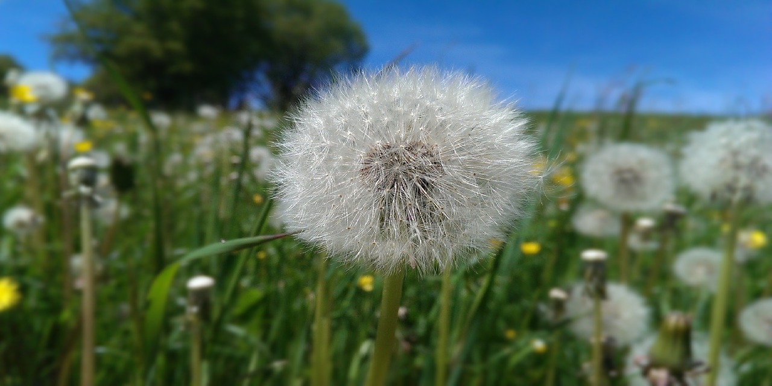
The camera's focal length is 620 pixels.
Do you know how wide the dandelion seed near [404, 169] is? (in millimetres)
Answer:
48mm
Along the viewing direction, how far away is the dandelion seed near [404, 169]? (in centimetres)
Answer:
11.5cm
